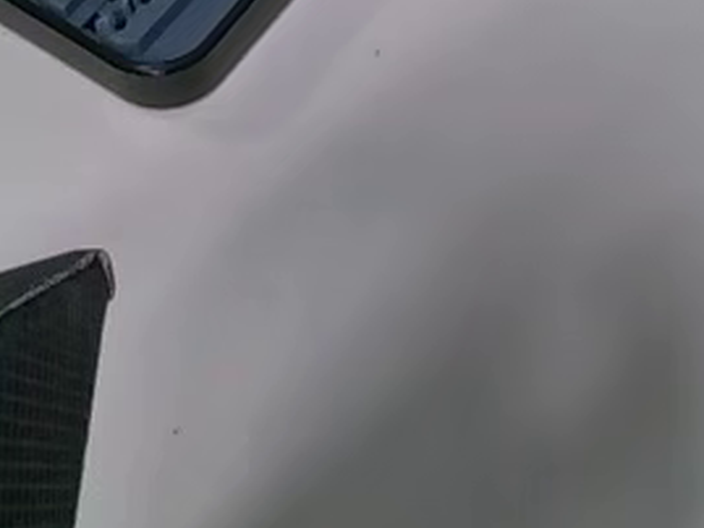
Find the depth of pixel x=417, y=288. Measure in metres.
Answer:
0.200 metres
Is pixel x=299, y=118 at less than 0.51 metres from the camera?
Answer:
yes
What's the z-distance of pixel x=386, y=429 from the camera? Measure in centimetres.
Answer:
18.8 centimetres
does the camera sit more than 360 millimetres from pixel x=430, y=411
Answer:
no
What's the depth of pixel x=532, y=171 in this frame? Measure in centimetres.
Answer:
21.3 centimetres
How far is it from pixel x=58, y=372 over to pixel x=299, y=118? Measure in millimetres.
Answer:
133 millimetres
